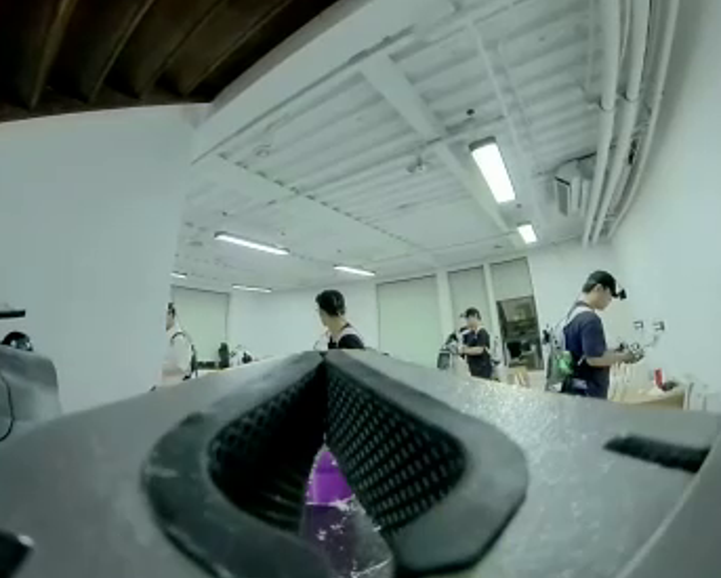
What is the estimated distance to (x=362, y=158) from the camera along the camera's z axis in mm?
2709

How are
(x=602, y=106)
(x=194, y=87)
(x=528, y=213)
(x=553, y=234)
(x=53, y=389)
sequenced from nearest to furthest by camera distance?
(x=53, y=389) → (x=194, y=87) → (x=602, y=106) → (x=528, y=213) → (x=553, y=234)

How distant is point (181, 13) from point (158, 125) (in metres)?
0.80

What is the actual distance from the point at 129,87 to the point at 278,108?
0.84 meters

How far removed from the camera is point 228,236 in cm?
376.6

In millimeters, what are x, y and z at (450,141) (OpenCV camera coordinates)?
(687, -1036, 2121)

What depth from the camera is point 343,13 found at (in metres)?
1.04

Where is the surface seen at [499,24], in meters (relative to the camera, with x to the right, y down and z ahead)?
(0.831, -1.384, 1.301)

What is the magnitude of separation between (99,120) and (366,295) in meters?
5.37

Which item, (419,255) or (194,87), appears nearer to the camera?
(194,87)

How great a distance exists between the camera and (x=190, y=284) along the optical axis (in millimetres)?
5253

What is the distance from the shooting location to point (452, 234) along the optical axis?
16.622 feet

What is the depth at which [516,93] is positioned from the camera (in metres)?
1.89

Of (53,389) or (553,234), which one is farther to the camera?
(553,234)

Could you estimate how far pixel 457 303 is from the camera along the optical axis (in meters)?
5.40

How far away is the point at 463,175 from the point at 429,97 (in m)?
0.93

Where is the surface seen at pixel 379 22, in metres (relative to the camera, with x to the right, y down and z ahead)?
(0.118, -1.134, 1.061)

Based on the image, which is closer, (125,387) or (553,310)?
(125,387)

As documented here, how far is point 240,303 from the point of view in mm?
6142

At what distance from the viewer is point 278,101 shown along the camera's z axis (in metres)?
1.53

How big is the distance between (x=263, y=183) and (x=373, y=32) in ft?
6.86

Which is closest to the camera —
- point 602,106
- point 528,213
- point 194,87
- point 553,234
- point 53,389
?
point 53,389

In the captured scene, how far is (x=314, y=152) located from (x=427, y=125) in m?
1.05
